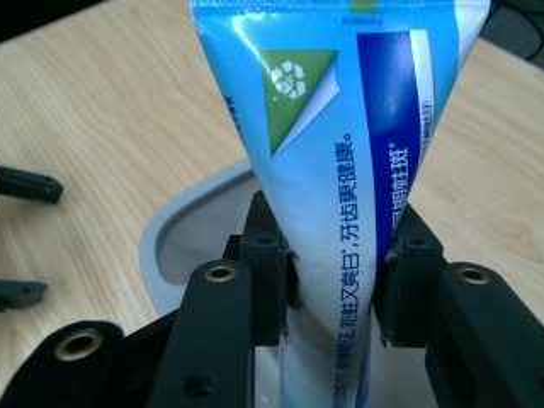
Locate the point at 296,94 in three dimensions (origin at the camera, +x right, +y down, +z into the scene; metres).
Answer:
(0.004, -0.020, 0.066)

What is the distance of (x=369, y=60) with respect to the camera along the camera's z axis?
6.4 cm

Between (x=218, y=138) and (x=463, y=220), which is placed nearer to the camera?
(x=463, y=220)

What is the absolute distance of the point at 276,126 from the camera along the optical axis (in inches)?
2.72

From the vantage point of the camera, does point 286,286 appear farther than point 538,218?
No

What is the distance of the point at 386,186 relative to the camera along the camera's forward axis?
7.3 cm

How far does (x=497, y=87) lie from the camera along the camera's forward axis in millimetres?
317

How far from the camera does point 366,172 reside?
7.1 cm

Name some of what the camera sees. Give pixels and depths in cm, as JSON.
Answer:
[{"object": "tube", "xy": [334, 145], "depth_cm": 7.0}]

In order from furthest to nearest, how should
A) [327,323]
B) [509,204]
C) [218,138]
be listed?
[218,138] > [509,204] > [327,323]

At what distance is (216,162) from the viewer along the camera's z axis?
292 millimetres

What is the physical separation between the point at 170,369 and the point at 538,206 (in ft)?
0.933

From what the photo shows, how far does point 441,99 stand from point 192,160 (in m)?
0.247

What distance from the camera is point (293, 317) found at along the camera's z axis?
3.58 inches

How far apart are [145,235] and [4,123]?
0.292 m

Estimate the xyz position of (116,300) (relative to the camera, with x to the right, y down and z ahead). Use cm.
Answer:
(-9.9, 6.1, 24.0)

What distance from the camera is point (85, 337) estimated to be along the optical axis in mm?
63

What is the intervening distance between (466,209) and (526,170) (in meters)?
0.063
